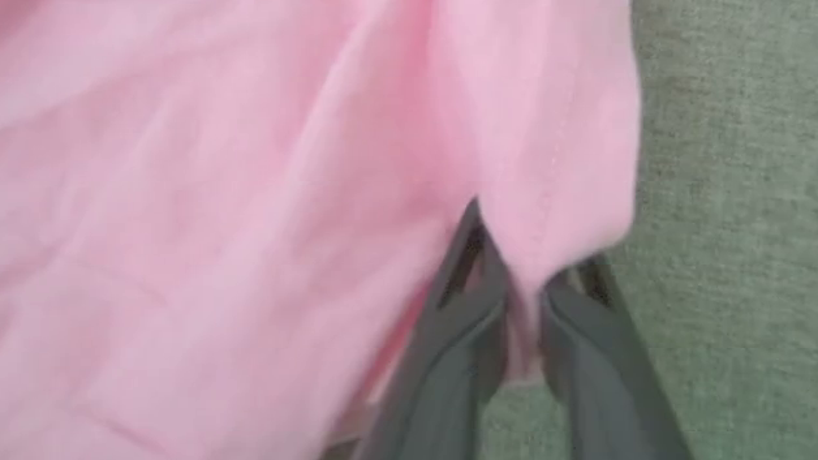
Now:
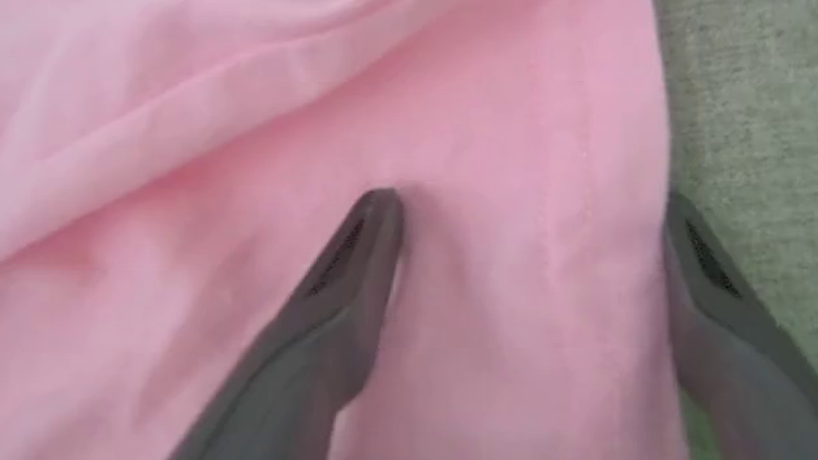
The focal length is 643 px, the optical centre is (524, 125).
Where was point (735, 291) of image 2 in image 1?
on the gripper
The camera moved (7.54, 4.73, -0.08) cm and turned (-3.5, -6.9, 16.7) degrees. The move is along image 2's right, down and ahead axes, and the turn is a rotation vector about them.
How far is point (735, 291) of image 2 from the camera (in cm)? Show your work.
Same point in image 1: it moves with the camera, so can't triangulate
Depth by eye ≈ 8.0 cm
